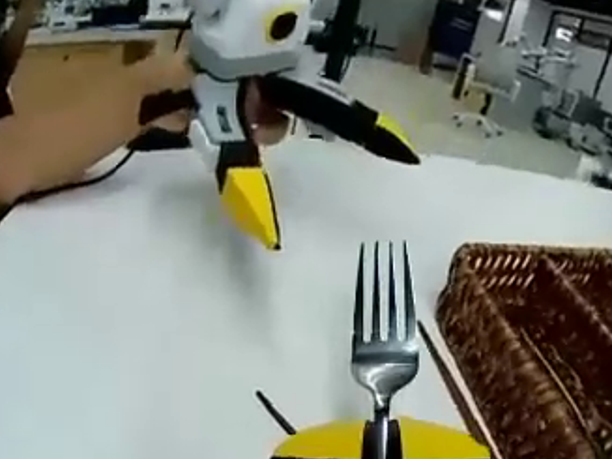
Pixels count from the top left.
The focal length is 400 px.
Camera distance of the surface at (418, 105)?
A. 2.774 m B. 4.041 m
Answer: B.
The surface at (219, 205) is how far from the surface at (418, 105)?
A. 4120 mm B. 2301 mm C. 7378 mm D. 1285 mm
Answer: A.
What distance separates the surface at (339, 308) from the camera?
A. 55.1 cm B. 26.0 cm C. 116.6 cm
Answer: B.
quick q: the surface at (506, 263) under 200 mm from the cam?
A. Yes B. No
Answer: B.
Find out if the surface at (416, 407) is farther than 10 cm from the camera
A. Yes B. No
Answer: A.
